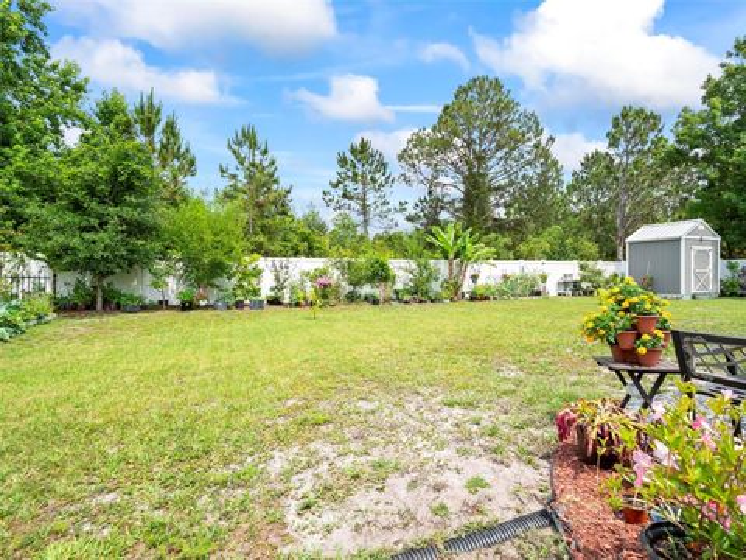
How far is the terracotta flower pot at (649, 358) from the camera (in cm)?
333.0
